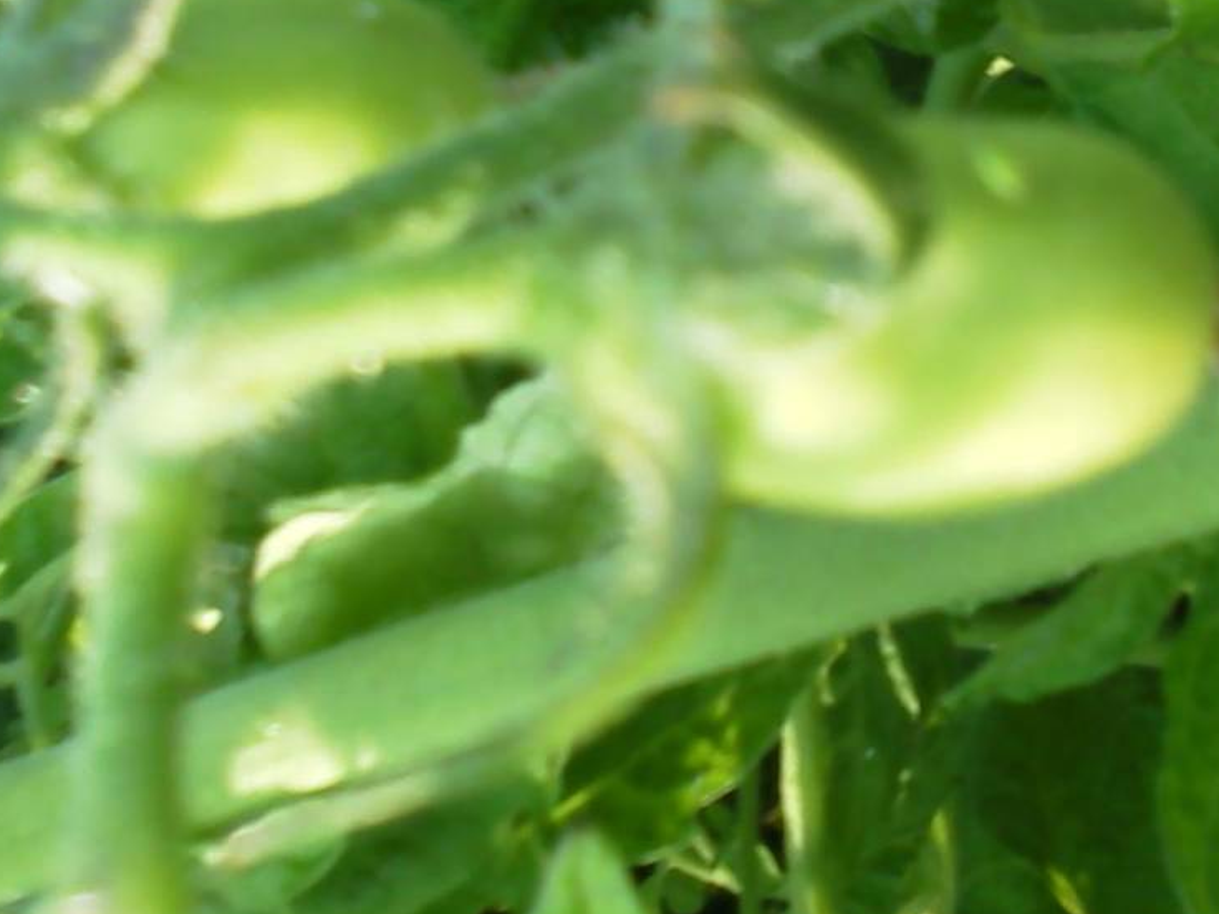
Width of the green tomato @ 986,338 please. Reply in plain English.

The real-world width of the green tomato @ 986,338 is close to 1.2 cm.

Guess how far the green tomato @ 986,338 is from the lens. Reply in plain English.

The depth of the green tomato @ 986,338 is 14.3 cm.

